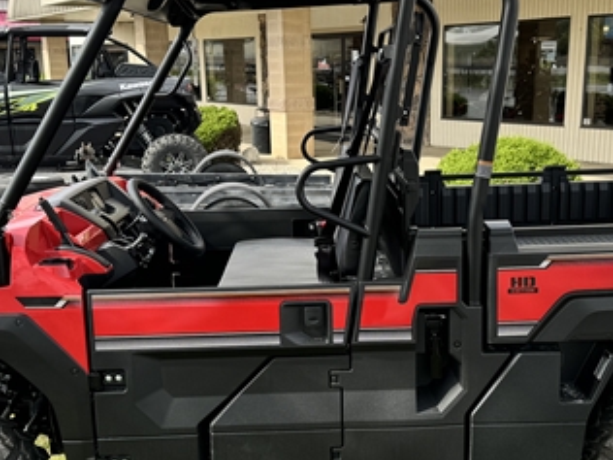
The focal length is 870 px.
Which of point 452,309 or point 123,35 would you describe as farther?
point 123,35

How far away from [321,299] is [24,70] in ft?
29.6

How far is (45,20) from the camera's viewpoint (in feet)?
84.3

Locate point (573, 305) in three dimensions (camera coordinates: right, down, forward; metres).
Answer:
(0.89, 0.25, 2.86)

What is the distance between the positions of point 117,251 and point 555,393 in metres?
1.69

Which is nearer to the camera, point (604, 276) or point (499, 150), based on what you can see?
point (604, 276)

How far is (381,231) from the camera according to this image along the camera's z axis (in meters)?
3.13

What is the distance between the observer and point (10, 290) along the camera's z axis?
2.88m

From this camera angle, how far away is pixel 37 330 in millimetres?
2870

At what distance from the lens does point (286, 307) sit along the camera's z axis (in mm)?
2850

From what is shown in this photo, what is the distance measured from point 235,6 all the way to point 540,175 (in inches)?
67.3

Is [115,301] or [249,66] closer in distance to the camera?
[115,301]

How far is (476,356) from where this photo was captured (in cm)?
289

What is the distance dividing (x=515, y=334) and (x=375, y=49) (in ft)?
4.21

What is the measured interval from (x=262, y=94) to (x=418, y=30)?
17668mm

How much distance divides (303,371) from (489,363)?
63 cm

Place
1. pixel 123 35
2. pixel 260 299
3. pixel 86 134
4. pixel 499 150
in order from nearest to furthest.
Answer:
pixel 260 299, pixel 499 150, pixel 86 134, pixel 123 35

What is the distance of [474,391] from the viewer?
290 cm

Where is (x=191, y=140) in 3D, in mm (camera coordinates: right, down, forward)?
(-1397, -1077, 10751)

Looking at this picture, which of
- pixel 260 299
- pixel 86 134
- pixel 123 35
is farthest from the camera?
pixel 123 35

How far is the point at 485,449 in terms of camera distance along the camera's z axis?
293cm

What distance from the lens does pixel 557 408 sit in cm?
292

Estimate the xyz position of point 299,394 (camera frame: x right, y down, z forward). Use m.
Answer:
(-0.02, 0.56, 2.91)
